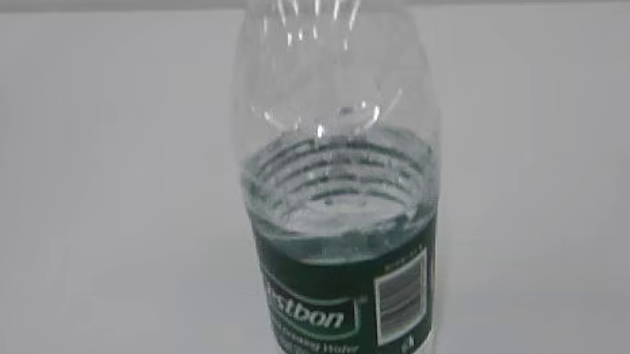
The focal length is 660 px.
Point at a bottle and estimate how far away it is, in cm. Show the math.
Position in the image: (365, 324)
Edge pixels: (244, 192), (438, 192)
Span in the image = 438 − 244 = 194 px
Actual span ≈ 5.7 cm
Distance from the camera = focal length × actual span ÷ span in the image = 660 × 5.7 ÷ 194 = 19.4 cm
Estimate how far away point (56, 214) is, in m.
0.344
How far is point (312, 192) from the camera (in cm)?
17.6
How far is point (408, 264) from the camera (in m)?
0.195
